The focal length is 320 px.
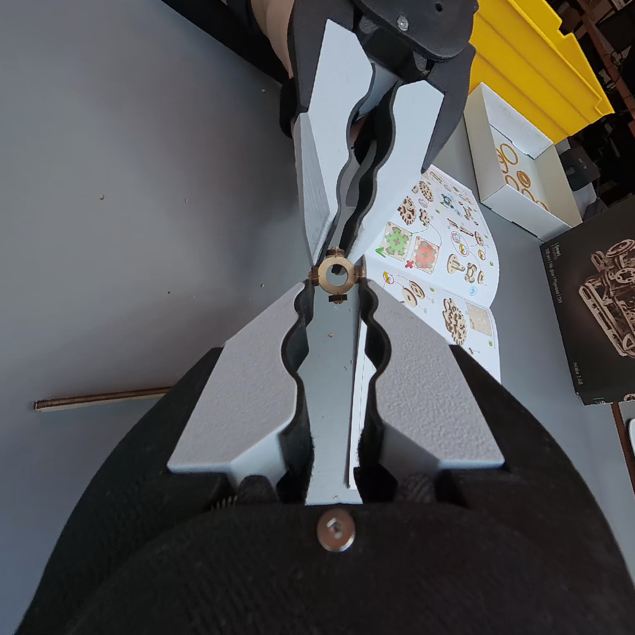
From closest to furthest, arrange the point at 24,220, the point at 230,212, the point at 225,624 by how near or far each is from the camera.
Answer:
the point at 225,624 < the point at 24,220 < the point at 230,212

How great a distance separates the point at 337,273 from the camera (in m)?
0.151

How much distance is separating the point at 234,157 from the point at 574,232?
1.239ft

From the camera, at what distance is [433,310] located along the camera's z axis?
9.42 inches

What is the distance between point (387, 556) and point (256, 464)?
0.031 metres

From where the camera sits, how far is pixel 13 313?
0.441 feet

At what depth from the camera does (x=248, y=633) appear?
4.2 cm

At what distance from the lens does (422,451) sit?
0.065 m

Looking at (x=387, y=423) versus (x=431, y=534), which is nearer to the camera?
(x=431, y=534)

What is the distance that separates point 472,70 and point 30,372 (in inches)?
20.56

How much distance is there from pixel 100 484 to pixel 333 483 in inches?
4.95

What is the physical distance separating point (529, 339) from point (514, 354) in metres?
0.036

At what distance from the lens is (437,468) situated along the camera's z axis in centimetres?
6.2

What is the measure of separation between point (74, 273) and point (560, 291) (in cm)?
43.1

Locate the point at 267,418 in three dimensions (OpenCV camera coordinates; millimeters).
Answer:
(-11, 23, 74)

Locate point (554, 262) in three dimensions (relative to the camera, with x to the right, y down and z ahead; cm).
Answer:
(28.6, -6.7, 35.5)

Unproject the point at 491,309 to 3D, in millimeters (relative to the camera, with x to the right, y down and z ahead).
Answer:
(165, -8, 284)

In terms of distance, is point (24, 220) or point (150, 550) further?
point (24, 220)

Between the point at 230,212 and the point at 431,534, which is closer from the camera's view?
the point at 431,534

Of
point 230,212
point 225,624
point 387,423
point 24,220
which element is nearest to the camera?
point 225,624

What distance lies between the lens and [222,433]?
0.236 feet

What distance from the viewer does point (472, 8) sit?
0.472 ft

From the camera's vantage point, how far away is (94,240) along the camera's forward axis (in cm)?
15.6
